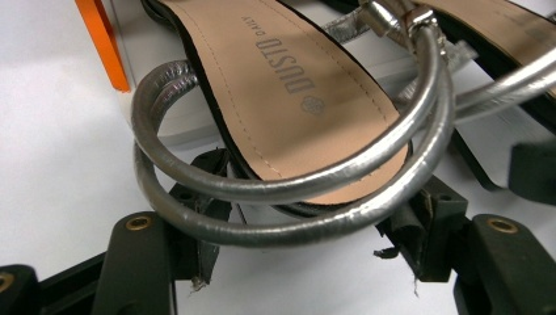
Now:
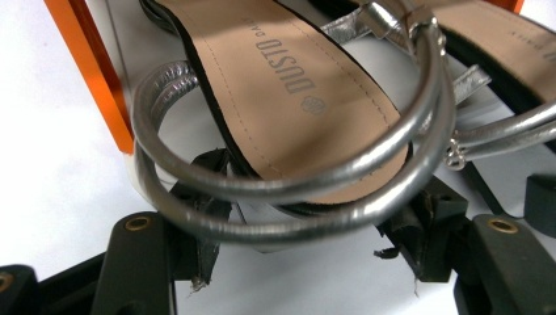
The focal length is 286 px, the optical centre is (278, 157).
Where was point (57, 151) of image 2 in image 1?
[53, 92]
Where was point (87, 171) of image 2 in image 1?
[82, 110]
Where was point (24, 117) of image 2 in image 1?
[20, 60]
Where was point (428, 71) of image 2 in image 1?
on the gripper
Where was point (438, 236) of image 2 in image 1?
on the gripper
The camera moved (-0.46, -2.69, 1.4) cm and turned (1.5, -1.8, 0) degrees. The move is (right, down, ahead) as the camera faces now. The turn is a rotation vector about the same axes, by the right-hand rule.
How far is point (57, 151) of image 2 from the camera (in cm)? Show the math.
Same point in image 1: (53, 92)
Lens distortion: small
Corrected for the turn = (53, 92) rotated by (-1.5, 1.8, 0) degrees = (68, 101)
Parallax in y = 101 - 151 = -50 px
Pixels from centre = 101 - 157 = -56 px
Depth = (focal length × move down - pixels from centre × move ahead) / parallax = (286 × (-2.69) - (-56) × 1.4) / (-50) = (-769.34 - (-78.4)) / (-50) = -690.94 / (-50) = 13.8 cm
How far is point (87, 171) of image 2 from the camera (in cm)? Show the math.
Same point in image 1: (82, 110)
Lens distortion: small
Corrected for the turn = (82, 110) rotated by (-1.5, 1.8, 0) degrees = (96, 119)
Parallax in y = 119 - 171 = -52 px
Pixels from centre = 119 - 157 = -38 px
Depth = (focal length × move down - pixels from centre × move ahead) / parallax = (286 × (-2.69) - (-38) × 1.4) / (-52) = (-769.34 - (-53.2)) / (-52) = -716.14 / (-52) = 13.8 cm
